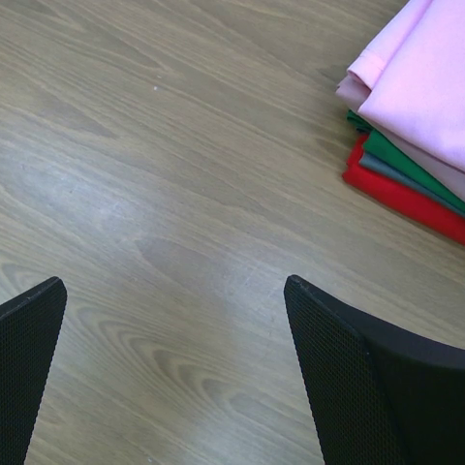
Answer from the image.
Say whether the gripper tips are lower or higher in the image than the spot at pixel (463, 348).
Higher
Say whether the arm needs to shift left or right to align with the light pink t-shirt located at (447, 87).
Right
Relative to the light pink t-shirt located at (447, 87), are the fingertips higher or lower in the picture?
Lower
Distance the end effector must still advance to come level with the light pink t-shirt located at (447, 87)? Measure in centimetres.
12.7 cm
